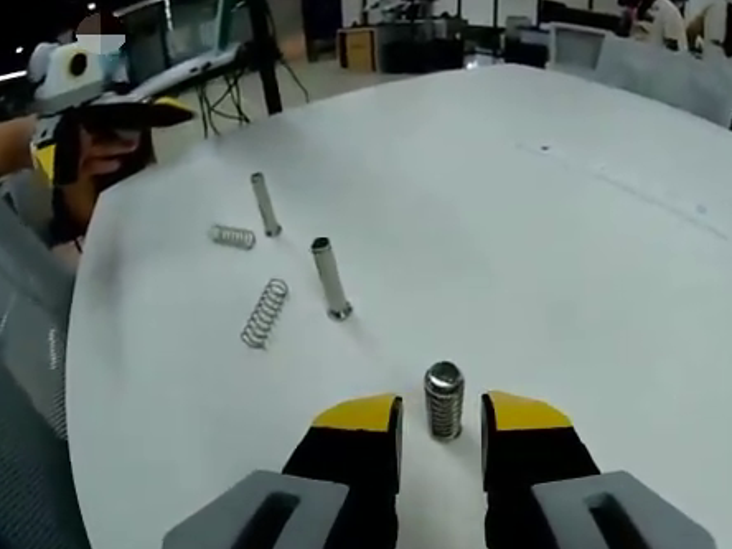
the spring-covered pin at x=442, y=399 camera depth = 12.9 cm
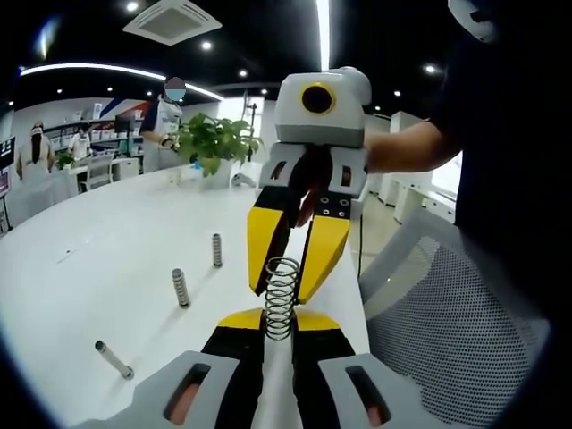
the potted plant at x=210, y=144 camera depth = 68.8 cm
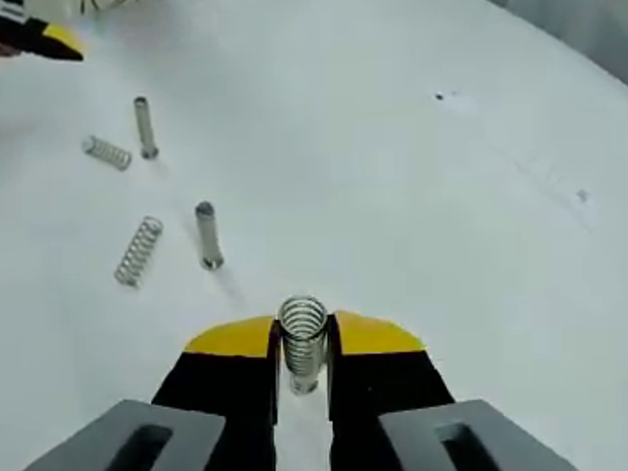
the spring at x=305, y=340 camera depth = 12.5 cm
